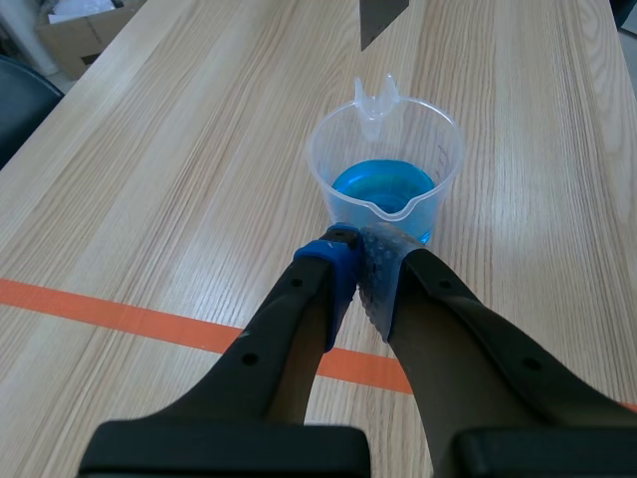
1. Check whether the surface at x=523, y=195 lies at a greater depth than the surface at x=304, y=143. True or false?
False.
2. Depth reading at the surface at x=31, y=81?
447 millimetres.
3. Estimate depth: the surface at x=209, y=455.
40 millimetres.
